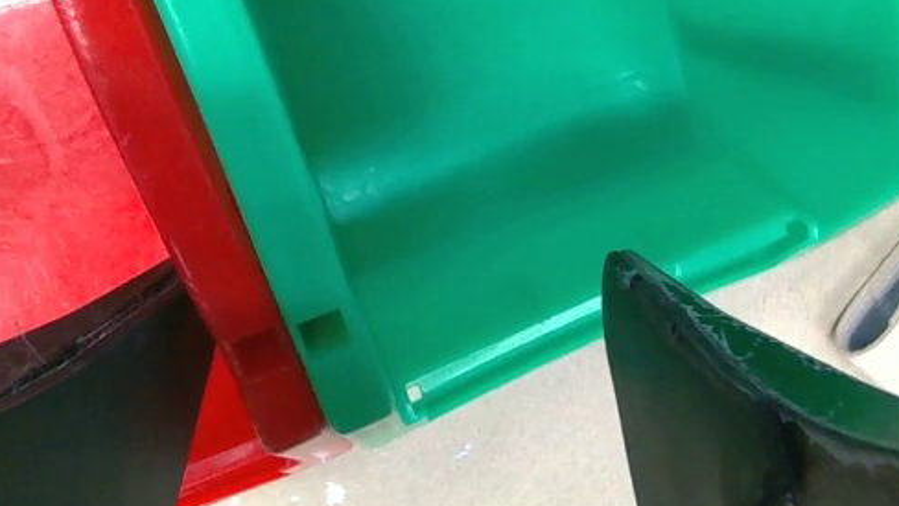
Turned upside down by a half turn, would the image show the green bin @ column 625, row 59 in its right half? no
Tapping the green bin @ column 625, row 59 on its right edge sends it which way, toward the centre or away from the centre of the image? toward the centre
